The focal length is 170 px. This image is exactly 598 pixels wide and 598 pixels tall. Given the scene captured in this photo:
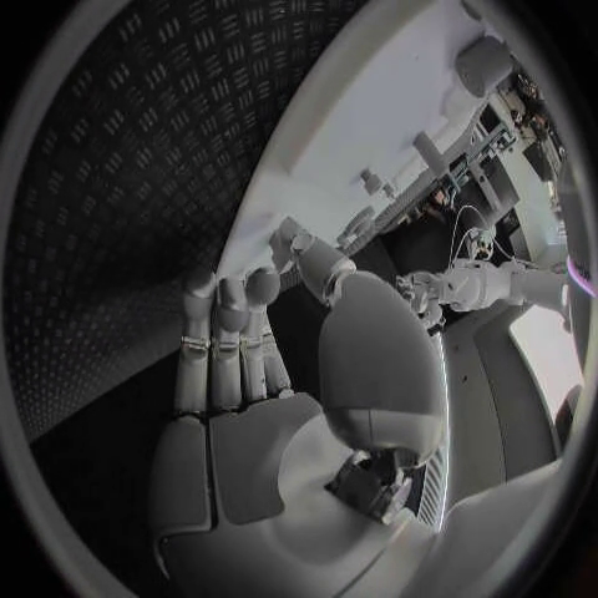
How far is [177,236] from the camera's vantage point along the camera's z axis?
0.274 ft

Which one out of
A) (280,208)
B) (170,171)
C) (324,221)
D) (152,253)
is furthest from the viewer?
(324,221)

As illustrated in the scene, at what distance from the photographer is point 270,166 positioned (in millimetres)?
80

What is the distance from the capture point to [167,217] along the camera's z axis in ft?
0.23

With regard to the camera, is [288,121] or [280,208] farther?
[280,208]

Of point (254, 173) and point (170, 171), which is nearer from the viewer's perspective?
point (170, 171)

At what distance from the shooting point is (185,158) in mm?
54

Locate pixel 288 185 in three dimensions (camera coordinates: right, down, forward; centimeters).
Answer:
(-0.4, -5.8, 9.9)

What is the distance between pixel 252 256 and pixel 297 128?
0.10 m

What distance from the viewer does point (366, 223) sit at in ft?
0.81

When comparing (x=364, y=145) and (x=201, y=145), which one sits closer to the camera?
(x=201, y=145)

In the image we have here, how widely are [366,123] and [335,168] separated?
0.03 meters

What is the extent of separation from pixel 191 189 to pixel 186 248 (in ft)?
0.13

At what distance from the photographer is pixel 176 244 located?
0.288 feet

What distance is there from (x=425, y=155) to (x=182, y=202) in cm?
18.5

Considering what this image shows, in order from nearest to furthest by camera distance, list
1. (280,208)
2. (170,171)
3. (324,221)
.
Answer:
(170,171) < (280,208) < (324,221)

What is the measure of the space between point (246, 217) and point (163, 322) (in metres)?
0.12

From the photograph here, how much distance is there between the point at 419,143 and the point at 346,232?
0.538 feet

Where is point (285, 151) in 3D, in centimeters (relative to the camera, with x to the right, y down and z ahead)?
(-0.4, -5.8, 7.1)

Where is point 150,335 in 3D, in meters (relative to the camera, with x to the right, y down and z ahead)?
(-0.150, 0.031, 0.136)

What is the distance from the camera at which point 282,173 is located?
0.09 metres

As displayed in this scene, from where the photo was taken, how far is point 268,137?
7.3 centimetres

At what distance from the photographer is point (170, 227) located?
0.247 feet
